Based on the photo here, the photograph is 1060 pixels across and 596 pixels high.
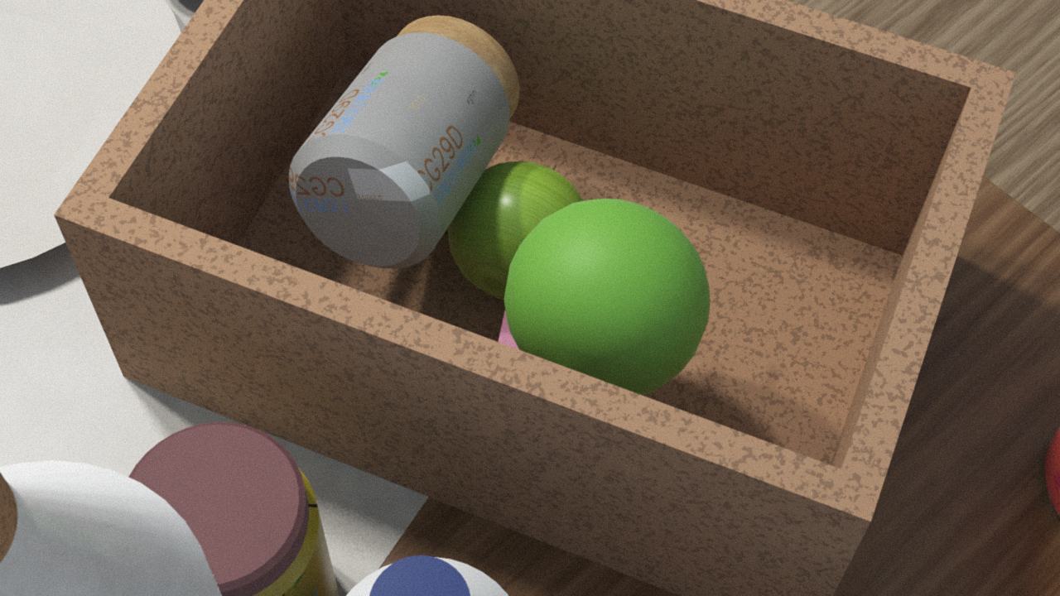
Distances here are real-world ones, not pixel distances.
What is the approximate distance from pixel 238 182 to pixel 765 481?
27.8cm

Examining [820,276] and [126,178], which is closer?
[126,178]

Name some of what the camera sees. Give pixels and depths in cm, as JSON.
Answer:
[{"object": "jar", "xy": [243, 509], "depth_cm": 51.1}]

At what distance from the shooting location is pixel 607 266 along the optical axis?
1.796ft

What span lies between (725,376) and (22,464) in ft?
1.17

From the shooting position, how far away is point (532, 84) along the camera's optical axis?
0.69m

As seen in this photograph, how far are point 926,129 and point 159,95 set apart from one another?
0.976 ft

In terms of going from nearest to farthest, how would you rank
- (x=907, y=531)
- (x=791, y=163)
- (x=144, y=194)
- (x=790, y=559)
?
(x=790, y=559), (x=144, y=194), (x=907, y=531), (x=791, y=163)

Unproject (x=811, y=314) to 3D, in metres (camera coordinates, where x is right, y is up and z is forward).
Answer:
(0.121, -0.007, 0.672)

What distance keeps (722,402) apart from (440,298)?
129mm

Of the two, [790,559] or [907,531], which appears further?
[907,531]

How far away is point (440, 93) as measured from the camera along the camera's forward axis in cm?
60.4

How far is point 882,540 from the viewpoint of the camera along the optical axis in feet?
2.04

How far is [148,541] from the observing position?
0.35 m

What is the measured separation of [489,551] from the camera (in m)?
0.62

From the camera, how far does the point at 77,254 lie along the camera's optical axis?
1.872ft

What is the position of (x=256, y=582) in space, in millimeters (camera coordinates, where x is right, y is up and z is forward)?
(-88, -92, 502)

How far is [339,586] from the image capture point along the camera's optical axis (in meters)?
0.61
